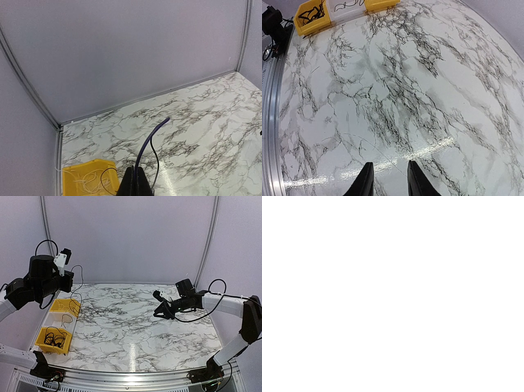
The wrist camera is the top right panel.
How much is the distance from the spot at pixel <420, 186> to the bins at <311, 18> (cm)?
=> 57.9 cm
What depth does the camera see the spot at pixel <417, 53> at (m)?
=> 0.317 m
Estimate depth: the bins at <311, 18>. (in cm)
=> 41.5 cm
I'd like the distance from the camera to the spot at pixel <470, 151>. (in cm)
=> 21.1 cm
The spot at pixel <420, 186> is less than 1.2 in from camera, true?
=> no
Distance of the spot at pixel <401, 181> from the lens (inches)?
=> 7.9 in
